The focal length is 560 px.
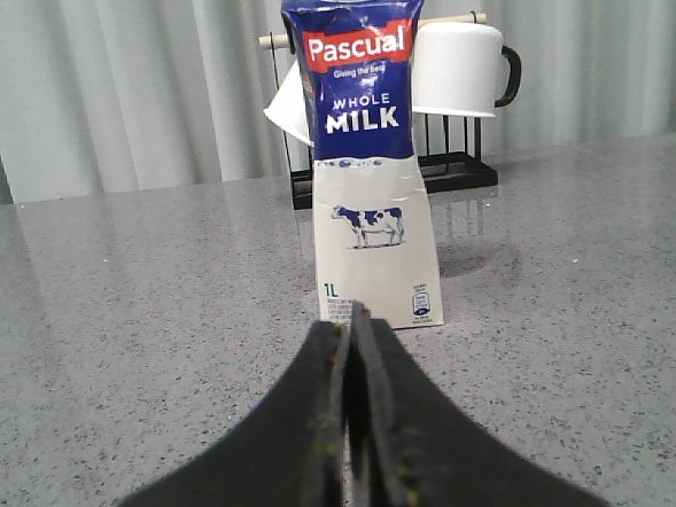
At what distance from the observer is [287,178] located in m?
0.761

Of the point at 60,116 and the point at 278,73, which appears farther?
the point at 60,116

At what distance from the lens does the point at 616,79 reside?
0.754 m

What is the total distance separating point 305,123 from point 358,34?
277 millimetres

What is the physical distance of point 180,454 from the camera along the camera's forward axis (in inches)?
10.33

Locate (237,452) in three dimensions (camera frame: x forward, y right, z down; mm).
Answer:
(69, -12, 24)

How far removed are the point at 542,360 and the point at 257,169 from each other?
567 mm

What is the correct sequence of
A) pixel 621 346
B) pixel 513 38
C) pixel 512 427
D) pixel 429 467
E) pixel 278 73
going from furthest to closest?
1. pixel 513 38
2. pixel 278 73
3. pixel 621 346
4. pixel 512 427
5. pixel 429 467

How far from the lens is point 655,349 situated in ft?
0.980

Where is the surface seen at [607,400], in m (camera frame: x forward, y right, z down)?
(0.264, 0.124, 0.068)

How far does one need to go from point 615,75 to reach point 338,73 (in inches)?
24.36

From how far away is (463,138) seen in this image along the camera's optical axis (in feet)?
2.464

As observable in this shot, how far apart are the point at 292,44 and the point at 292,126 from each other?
24.1cm

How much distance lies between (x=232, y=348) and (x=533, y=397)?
174mm

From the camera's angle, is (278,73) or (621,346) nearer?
(621,346)

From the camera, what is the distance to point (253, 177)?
79.0 centimetres

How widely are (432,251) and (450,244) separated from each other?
15.1cm

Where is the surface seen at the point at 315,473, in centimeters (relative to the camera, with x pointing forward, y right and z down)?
(6.3, -0.2, 2.4)

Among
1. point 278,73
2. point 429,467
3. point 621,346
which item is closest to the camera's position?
point 429,467

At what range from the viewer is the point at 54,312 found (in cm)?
42.7

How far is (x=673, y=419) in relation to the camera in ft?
0.817

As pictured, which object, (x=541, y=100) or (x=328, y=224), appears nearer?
(x=328, y=224)

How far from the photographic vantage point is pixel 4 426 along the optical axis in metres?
0.298
